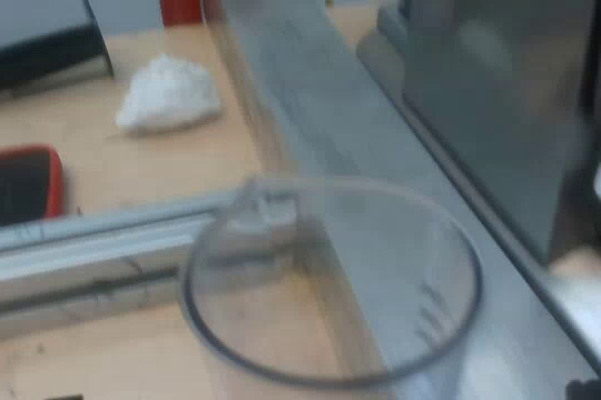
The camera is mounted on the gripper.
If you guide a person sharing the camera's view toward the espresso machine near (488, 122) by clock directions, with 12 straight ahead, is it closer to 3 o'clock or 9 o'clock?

3 o'clock

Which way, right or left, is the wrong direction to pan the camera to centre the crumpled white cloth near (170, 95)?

right

